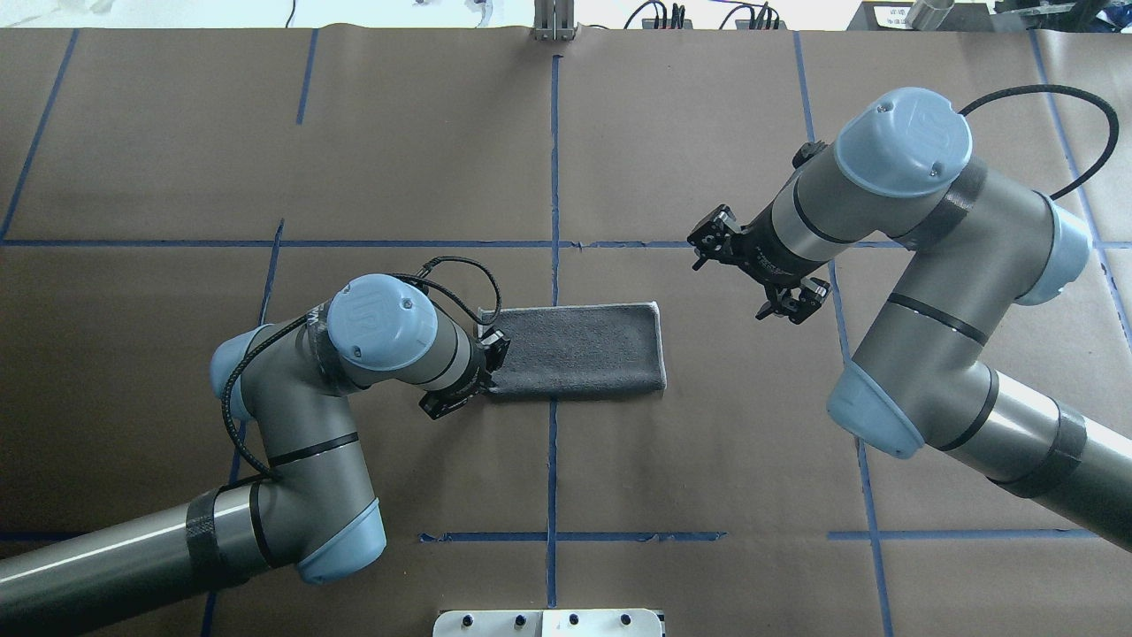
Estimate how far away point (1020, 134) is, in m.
0.97
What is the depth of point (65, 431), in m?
0.79
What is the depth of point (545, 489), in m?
0.78
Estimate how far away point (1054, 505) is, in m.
0.46
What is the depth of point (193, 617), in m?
0.72
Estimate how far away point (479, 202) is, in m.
0.92
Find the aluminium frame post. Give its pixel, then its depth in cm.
(554, 20), 99.2 cm
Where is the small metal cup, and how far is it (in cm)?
(924, 15), 107.9 cm
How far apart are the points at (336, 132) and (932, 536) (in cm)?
100.0
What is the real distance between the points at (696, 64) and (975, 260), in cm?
69.3
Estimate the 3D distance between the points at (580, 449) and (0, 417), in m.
0.75
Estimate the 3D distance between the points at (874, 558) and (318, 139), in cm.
96.7
